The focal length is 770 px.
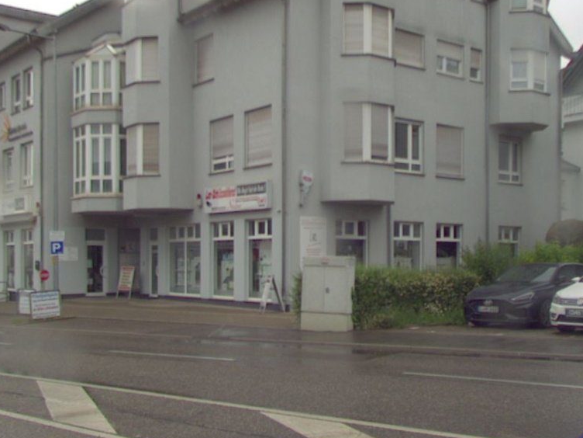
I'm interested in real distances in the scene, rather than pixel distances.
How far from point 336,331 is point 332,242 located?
22.8 ft

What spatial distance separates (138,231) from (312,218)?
9.63 m

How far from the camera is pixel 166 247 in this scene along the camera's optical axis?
27681 millimetres

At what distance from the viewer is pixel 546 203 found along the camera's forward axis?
29866mm

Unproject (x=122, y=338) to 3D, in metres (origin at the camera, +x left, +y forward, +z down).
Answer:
(3.72, 16.81, 2.55)

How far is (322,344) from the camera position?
53.5 ft

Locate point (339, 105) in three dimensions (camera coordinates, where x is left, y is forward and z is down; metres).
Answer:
(-1.39, 22.47, -3.15)

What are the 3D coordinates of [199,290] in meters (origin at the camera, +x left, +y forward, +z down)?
(3.18, 26.55, 2.39)

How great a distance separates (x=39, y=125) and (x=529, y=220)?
18.6 m

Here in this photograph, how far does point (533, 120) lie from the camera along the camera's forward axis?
27.4m

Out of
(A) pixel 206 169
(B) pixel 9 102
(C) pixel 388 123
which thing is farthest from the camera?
(B) pixel 9 102

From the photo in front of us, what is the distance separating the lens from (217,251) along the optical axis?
1007 inches

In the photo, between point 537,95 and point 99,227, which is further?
point 99,227

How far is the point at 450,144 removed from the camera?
87.2ft

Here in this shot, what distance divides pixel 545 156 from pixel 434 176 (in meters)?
6.42

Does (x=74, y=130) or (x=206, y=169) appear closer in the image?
(x=206, y=169)

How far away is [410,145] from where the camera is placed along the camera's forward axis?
2540 cm

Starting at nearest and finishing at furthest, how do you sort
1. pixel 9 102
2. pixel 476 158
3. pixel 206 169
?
pixel 206 169 → pixel 476 158 → pixel 9 102

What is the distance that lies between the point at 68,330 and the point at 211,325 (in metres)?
3.66

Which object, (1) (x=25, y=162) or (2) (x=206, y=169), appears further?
(1) (x=25, y=162)

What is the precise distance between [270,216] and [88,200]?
7.91 metres

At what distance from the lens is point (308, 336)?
642 inches

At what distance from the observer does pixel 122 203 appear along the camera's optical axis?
27.1 meters
